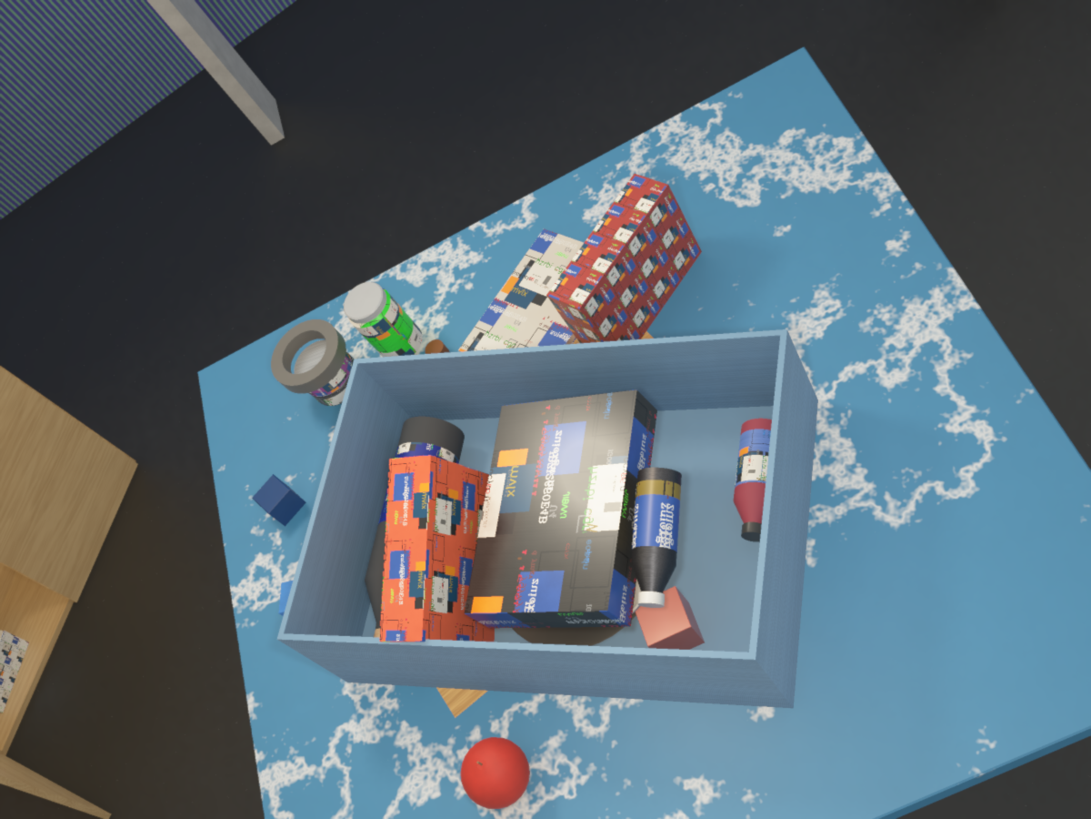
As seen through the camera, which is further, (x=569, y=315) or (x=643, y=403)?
(x=569, y=315)

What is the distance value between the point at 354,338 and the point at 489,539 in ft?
1.891

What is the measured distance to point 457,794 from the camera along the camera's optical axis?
1539 mm

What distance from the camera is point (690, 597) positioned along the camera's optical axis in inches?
60.75

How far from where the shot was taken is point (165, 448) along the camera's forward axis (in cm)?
337.0

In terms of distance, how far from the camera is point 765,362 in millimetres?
1537

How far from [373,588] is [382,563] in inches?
1.34

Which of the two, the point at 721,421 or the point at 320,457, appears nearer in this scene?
the point at 721,421

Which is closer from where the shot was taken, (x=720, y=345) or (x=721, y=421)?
(x=720, y=345)

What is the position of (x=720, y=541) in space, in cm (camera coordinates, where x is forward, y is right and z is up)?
(156.4, 21.7, -16.4)

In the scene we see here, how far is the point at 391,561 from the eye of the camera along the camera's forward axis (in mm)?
1502

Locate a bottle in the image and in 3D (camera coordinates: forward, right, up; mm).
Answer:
(655, 532), at (1435, 126, -140)

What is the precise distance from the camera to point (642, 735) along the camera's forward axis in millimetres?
1484

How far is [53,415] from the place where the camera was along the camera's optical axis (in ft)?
10.234

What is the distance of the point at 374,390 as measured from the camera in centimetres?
175.6

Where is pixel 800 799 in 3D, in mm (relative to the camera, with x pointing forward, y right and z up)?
(1379, 279, -426)

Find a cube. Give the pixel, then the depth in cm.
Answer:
[278, 500], 182.3 cm

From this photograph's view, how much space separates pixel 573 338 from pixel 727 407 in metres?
0.272

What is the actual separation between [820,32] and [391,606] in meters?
2.241
